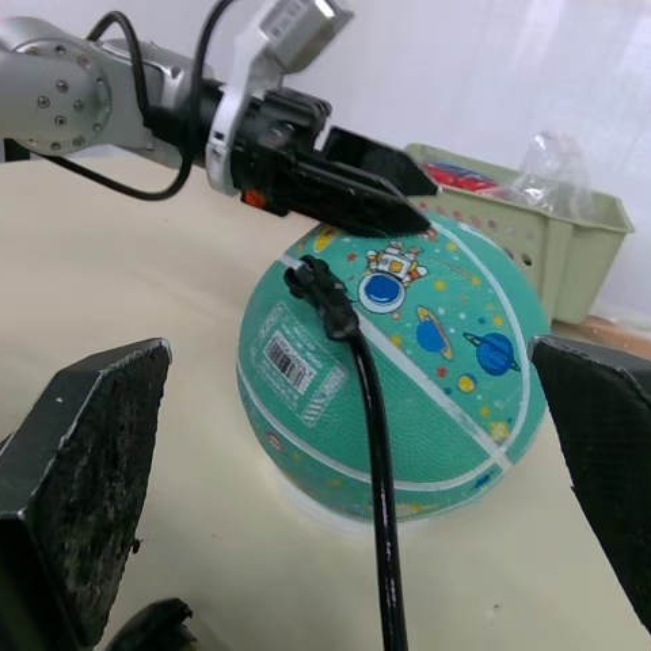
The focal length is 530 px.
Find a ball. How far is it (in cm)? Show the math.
Location: (434, 381)
Edges: (382, 238), (408, 518)
Span in the image = √((408 − 382)² + (518 − 238)²) = 281 px
Physical span ≈ 13.0 cm
Depth = focal length × physical span / span in the image = 530 × 13.0 / 281 = 24.5 cm
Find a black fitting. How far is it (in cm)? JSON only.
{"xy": [320, 290], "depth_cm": 22.6}
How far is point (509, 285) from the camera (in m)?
0.240
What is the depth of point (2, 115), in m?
0.243
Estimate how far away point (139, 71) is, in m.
0.269
